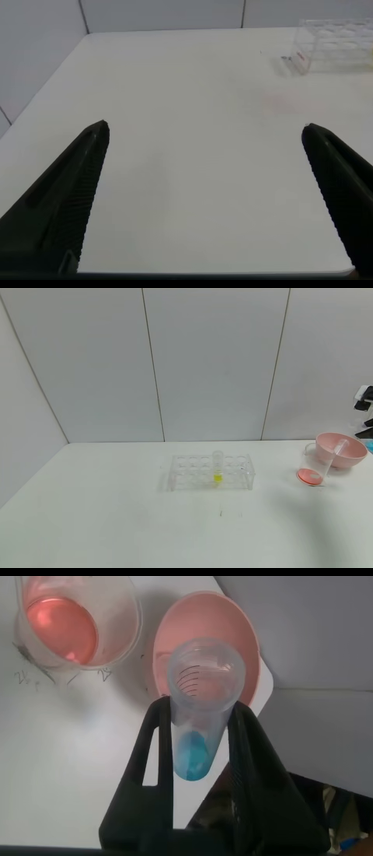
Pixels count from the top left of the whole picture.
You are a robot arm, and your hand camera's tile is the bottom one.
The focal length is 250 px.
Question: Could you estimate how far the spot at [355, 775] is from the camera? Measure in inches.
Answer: 22.2 inches

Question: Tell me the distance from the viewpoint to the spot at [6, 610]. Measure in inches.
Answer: 8.7 inches

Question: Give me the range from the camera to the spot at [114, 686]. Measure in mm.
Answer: 285 millimetres

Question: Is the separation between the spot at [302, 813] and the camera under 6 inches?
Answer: yes

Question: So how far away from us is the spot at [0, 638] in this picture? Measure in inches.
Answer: 8.7 inches

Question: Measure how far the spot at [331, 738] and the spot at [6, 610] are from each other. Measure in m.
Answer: 0.545 metres

